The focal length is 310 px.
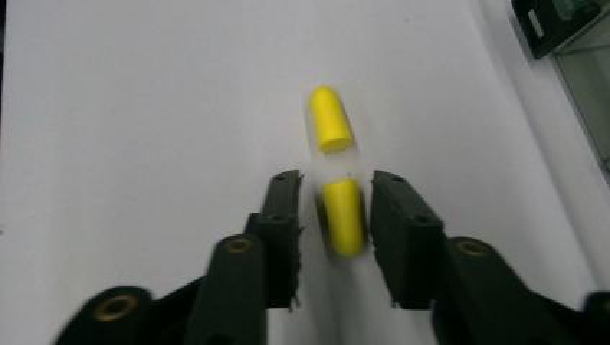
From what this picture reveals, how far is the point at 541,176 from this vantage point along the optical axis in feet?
0.377

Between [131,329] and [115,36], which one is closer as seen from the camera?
[131,329]

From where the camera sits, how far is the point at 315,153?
0.392 feet

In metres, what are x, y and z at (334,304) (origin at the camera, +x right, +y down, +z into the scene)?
(0.010, 0.045, 0.105)

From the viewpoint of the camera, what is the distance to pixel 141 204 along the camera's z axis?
11.6cm

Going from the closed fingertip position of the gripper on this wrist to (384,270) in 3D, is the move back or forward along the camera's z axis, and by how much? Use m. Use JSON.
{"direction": "back", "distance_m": 0.032}

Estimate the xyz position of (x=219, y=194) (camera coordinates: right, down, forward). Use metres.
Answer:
(-0.032, 0.008, 0.117)

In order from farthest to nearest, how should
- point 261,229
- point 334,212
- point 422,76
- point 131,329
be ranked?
point 422,76, point 334,212, point 261,229, point 131,329

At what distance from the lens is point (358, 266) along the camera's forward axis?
0.356 ft

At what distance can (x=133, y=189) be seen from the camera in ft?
0.388

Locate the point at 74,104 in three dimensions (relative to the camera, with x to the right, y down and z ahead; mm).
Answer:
(-95, -28, 128)

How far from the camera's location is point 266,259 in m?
0.070

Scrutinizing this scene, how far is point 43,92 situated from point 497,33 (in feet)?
0.631

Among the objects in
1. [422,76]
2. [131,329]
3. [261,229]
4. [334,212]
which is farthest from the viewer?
[422,76]

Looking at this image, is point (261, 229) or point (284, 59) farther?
point (284, 59)

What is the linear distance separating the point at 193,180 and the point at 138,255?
0.033m

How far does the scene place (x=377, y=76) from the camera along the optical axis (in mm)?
127

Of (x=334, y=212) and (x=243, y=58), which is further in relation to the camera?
(x=243, y=58)

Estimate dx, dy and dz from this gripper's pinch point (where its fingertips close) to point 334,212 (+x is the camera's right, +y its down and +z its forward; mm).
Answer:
(1, 7, -9)

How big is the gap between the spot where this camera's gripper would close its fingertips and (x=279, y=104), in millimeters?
41

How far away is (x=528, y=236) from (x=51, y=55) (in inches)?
8.05

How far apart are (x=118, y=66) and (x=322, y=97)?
0.090 m

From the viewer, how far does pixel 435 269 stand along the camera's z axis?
69 millimetres

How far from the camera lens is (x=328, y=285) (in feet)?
0.351

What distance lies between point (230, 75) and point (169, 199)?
0.056 metres

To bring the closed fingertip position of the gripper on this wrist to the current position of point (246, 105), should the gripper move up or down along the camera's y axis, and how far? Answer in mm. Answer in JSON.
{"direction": "up", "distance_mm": 33}

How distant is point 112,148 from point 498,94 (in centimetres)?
15.4
